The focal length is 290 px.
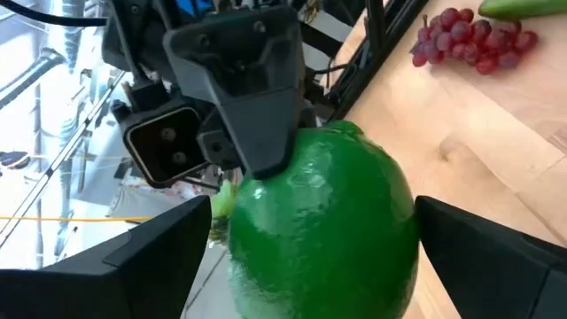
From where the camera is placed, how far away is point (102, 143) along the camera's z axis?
468.1 centimetres

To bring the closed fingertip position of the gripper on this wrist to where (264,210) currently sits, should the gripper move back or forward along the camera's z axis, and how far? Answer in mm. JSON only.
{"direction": "back", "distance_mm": 21}

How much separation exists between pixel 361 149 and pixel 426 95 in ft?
1.11

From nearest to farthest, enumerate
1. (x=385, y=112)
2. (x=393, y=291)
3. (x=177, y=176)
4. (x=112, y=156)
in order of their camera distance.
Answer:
(x=393, y=291) → (x=177, y=176) → (x=385, y=112) → (x=112, y=156)

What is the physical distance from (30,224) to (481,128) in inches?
204.90

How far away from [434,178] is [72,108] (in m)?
5.25

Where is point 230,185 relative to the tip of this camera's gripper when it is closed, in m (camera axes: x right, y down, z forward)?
(-0.119, 0.027, 0.459)

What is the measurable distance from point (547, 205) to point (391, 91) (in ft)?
0.87

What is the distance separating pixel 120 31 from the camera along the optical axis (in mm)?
188

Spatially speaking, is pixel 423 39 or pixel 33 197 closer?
pixel 423 39

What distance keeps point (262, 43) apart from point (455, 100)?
29.4 cm

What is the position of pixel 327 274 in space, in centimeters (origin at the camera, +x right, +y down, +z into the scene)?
(1.2, 3.1, 8.0)

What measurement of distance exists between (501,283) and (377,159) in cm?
4.4

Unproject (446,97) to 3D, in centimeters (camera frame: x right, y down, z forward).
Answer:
(19.4, -7.8, 34.5)

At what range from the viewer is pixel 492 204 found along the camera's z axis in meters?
0.26

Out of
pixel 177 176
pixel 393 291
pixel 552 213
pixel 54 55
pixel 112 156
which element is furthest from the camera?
pixel 112 156

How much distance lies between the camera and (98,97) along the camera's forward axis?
457.5 centimetres

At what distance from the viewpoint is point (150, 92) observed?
17.8 centimetres

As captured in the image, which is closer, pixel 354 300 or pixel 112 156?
pixel 354 300

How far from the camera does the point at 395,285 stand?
0.278 ft

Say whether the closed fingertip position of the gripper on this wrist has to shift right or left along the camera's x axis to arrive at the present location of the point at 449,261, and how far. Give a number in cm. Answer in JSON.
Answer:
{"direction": "right", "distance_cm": 4.0}

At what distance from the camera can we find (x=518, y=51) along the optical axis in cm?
27.2

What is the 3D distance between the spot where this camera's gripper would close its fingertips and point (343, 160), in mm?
31

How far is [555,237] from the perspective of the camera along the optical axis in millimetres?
217

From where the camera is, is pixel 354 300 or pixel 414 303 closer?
pixel 354 300

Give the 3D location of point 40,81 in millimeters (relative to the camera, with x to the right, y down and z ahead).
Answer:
(-3357, -1111, 3878)

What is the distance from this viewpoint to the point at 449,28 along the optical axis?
1.039 feet
